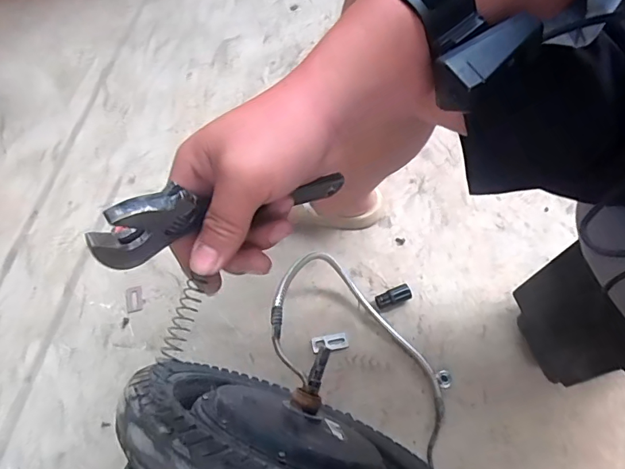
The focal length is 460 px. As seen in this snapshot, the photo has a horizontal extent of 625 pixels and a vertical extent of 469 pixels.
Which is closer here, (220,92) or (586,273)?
(586,273)

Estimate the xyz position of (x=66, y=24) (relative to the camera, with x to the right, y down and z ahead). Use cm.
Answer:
(-54.1, -46.3, 100.4)

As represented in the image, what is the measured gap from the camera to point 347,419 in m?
0.644

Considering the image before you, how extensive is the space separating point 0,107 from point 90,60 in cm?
20.8

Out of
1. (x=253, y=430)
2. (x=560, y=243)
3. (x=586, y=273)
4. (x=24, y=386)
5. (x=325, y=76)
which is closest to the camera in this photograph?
(x=325, y=76)

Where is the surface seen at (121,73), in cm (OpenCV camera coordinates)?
(-41.1, -34.6, 98.1)

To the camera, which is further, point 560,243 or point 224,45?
point 224,45

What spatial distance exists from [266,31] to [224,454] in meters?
0.959

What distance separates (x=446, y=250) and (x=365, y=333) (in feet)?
0.715

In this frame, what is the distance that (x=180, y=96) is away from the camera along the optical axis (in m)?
0.981

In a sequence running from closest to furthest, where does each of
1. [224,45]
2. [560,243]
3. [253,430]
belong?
[253,430], [560,243], [224,45]

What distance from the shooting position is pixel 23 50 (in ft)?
3.307

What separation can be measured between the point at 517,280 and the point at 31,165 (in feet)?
3.102

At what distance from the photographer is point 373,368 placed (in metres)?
0.741

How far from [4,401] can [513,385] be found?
0.812 metres

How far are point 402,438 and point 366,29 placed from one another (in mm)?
619

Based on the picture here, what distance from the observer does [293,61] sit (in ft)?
3.267

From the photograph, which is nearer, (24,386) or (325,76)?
(325,76)

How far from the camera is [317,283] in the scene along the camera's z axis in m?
0.803

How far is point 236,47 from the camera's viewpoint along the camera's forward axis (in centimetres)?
103.0

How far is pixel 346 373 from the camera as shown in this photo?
0.736 m

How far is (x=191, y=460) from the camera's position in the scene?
35.6 cm

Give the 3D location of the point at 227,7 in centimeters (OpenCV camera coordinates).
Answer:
(-20.6, -55.2, 111.0)
